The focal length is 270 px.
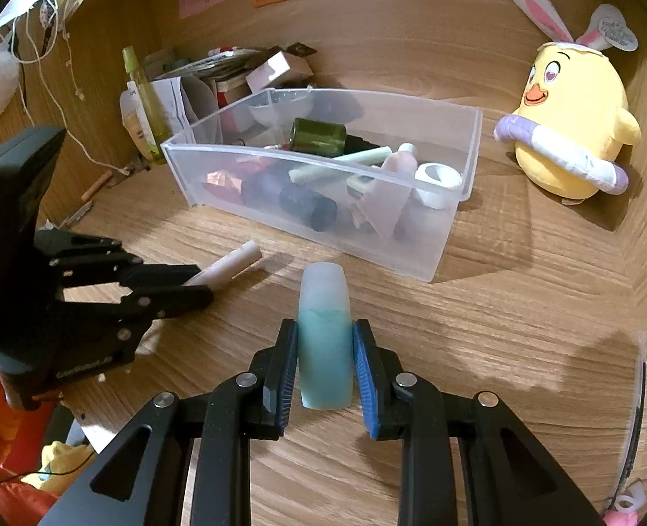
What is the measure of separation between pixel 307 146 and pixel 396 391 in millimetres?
224

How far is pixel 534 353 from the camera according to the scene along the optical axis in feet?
0.395

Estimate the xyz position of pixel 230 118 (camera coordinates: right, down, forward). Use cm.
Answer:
(-10.4, -16.1, 26.0)

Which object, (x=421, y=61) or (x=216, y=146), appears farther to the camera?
(x=421, y=61)

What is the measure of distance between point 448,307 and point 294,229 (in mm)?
124

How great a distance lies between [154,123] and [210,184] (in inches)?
9.78

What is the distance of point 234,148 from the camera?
0.545ft

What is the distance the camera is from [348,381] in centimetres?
11.0

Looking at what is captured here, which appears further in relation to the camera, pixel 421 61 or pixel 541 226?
pixel 421 61

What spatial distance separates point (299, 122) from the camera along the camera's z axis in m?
0.238

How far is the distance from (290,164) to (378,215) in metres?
0.059

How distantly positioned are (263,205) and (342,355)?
13.4 cm

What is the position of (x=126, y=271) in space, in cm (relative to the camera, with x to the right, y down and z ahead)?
(-12.8, 0.6, 14.3)

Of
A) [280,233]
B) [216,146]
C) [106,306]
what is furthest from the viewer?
[280,233]

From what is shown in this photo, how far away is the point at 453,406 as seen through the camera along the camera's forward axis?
0.068 meters

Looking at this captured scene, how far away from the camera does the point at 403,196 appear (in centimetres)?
12.7

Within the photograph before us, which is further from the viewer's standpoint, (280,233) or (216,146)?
(280,233)

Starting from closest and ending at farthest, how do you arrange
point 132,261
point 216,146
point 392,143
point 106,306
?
point 106,306
point 132,261
point 216,146
point 392,143

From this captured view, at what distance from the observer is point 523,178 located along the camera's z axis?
23.5 cm

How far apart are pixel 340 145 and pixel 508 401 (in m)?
0.245

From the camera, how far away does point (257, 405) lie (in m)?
0.072

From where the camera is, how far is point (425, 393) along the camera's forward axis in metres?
0.070

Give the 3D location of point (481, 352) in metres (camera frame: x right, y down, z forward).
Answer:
(0.090, 0.051, 0.130)
